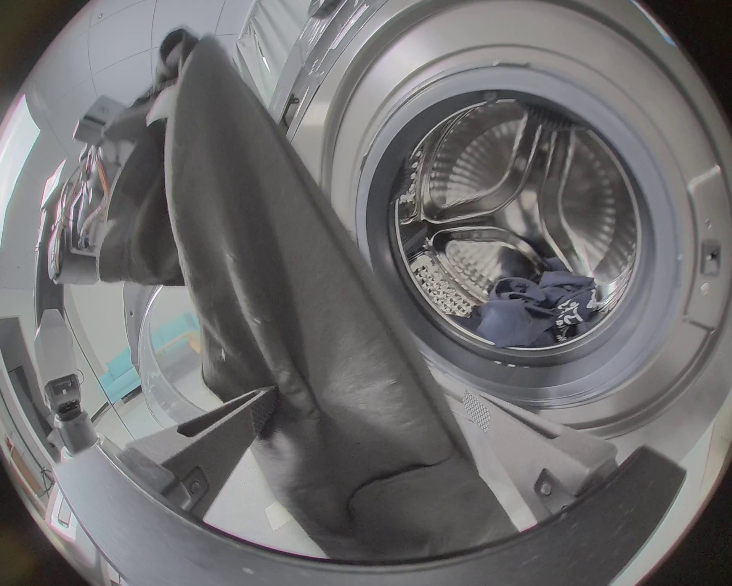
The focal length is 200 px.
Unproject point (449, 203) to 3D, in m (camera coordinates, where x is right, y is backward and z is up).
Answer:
(0.198, -0.431, 0.214)

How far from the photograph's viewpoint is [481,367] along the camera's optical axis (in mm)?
236

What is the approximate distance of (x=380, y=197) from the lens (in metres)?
0.23

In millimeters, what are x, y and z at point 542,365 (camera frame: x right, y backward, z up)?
(214, -183, -89)

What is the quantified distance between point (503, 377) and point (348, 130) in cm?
34.8

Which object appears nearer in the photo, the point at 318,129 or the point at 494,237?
the point at 318,129

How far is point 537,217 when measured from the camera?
28.9 cm

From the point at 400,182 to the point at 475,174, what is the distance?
9.64 inches

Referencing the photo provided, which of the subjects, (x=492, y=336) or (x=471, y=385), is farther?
(x=492, y=336)

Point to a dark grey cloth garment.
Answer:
(305, 342)

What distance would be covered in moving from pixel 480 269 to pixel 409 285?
0.26m

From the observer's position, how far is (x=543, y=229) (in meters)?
0.29

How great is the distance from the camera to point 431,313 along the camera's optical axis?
315 millimetres

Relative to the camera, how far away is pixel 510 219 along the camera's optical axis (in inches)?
13.11

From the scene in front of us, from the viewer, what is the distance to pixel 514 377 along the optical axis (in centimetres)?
19.2

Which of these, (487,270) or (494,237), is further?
(487,270)

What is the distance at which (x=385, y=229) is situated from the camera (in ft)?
0.91

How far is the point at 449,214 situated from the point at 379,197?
11.66 inches
